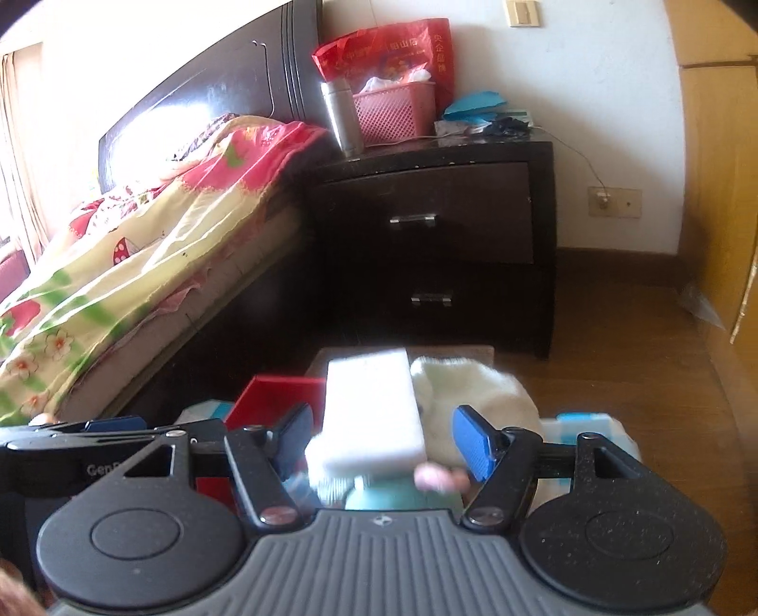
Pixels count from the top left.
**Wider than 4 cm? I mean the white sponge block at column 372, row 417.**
Yes

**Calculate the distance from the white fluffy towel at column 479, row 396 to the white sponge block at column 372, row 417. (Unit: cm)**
About 10.4 cm

